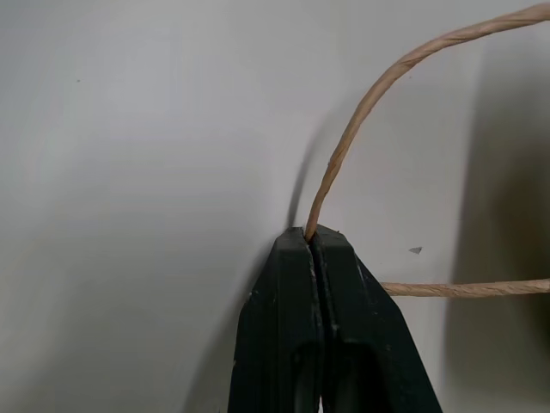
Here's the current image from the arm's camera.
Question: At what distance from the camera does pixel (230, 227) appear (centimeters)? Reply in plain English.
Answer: Roughly 9.4 cm from the viewpoint.

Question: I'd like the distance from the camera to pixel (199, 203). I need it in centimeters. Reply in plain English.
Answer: Looks like 9.2 cm.

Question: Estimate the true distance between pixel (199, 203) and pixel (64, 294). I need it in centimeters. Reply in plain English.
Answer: About 3.9 cm apart.

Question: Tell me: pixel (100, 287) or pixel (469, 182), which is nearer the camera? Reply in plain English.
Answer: Pixel (100, 287) sits closer.

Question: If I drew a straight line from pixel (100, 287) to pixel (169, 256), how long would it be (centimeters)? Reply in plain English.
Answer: I'd say 1.8 cm.

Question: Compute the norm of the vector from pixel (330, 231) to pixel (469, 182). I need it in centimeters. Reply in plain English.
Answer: That's roughly 7.6 cm.

